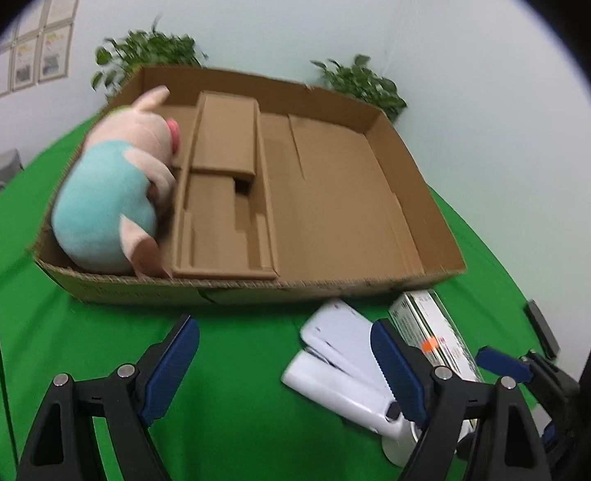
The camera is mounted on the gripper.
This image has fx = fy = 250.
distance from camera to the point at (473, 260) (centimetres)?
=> 48.4 cm
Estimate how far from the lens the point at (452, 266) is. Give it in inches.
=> 11.7 in
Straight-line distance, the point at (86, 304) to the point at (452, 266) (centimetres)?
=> 42.2 cm
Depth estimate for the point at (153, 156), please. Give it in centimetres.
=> 17.8 cm
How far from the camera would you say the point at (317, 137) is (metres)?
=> 0.415 m
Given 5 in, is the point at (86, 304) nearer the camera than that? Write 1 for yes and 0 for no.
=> 0
